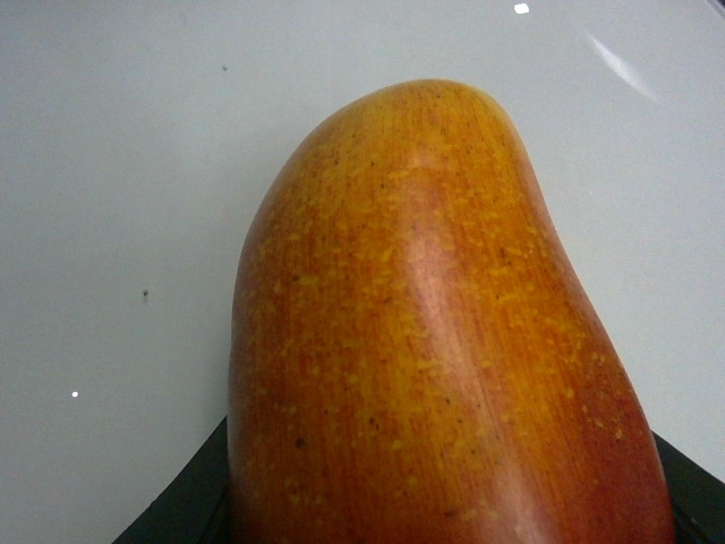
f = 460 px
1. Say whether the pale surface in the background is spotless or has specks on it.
The pale surface has a few small dark specks on it.
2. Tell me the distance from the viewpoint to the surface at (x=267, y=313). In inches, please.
2.5
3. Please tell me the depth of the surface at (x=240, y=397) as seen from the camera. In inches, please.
2.3
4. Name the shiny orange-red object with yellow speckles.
A mango, possibly artificial
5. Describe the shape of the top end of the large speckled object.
Rounded and tapering
